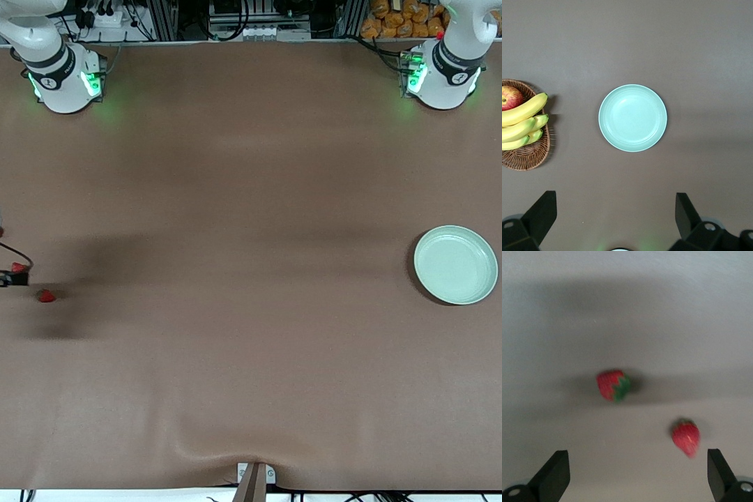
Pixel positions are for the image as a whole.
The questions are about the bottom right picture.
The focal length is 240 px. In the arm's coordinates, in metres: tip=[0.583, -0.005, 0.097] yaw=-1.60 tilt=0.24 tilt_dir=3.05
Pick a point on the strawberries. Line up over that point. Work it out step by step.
Strawberries: at (614, 386)
Where the gripper would land: (644, 390)
Gap right in the image ~ -0.029 m
Gap up in the image ~ 0.015 m
Image right, in the arm's axes = (cos(yaw), sin(yaw)) = (cos(-1.60), sin(-1.60)) = (-0.029, -1.000)
Image up, in the arm's axes = (-sin(yaw), cos(yaw)) = (1.000, -0.029)
Move = gap right * image right + gap up * image up = -0.029 * (-0.029, -1.000) + 0.015 * (1.000, -0.029) = (0.016, 0.029) m
Target = tip + move = (0.583, -0.005) + (0.016, 0.029) = (0.599, 0.024) m
Length of the move = sqrt(0.016**2 + 0.029**2) = 0.033 m
Lined up to begin with (within 0.02 m)? 0.033 >= 0.02, so no
